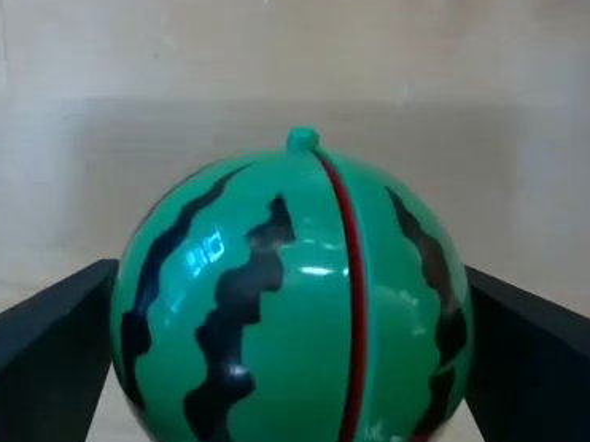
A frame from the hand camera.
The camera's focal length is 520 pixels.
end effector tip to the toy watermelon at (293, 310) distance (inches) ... 1.6
